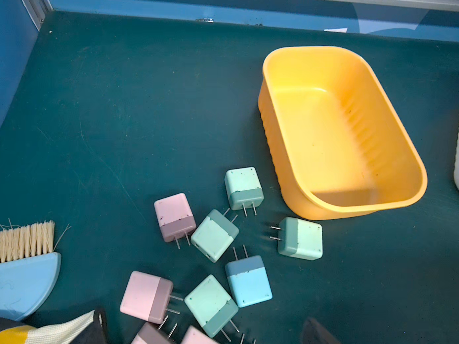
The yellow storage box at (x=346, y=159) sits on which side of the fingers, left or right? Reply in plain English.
To bring the tool in line with the yellow storage box, nudge it right.
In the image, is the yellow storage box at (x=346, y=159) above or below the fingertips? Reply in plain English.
The yellow storage box at (x=346, y=159) appears above the fingertips in the image.
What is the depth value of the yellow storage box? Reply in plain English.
The yellow storage box has a depth from the camera of 327 millimeters.
